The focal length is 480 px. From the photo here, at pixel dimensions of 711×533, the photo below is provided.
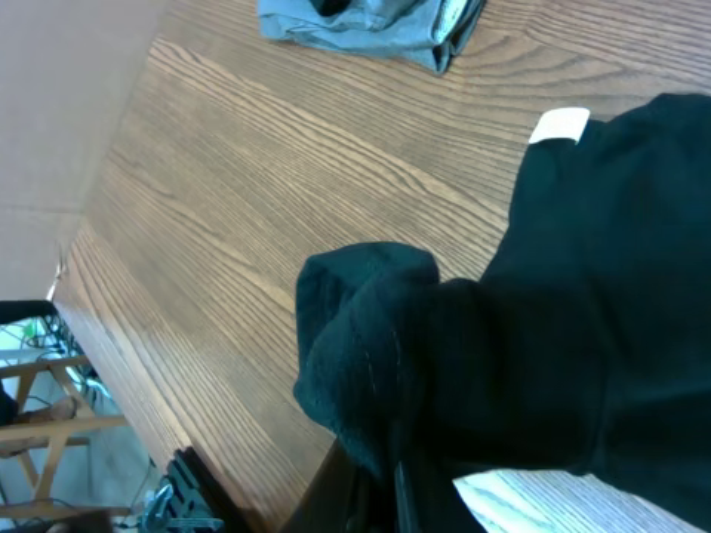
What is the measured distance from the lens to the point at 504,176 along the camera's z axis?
0.353 metres

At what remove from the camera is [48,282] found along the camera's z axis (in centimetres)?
75.3

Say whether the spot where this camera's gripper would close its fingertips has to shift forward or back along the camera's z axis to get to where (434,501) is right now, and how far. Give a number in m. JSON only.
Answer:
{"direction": "back", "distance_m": 0.035}

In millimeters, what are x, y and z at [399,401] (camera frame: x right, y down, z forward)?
(9, 26, 93)

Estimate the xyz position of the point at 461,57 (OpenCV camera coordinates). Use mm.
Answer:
(87, -172, 388)

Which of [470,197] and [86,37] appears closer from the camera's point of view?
[470,197]

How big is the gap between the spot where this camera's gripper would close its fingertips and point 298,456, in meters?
0.373

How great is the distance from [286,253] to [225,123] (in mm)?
191

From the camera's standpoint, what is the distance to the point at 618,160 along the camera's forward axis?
279mm

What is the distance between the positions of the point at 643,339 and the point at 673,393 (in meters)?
0.030

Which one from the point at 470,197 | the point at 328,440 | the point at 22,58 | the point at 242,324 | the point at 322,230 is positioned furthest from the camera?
the point at 22,58

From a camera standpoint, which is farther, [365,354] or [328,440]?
[328,440]

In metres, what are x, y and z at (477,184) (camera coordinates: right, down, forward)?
(0.094, -0.063, 0.365)

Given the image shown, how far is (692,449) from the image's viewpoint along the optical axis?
0.790 feet

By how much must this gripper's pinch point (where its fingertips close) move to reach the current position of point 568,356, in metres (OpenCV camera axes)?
(0.112, 0.015, 0.163)

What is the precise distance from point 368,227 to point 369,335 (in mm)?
326

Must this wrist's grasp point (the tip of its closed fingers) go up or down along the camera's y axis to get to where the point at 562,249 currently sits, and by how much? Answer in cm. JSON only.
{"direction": "up", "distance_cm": 4.5}

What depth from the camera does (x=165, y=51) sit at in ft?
2.153

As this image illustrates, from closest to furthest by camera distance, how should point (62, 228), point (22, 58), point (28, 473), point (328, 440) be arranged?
point (328, 440) → point (22, 58) → point (62, 228) → point (28, 473)

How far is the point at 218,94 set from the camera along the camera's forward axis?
22.57 inches

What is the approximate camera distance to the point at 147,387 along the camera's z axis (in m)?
0.585

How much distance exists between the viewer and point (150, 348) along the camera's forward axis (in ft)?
1.938

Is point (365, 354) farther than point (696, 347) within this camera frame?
No

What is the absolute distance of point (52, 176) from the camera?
2.242 feet

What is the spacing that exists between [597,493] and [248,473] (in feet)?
1.040

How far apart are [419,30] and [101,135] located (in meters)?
0.529

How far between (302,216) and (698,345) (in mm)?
336
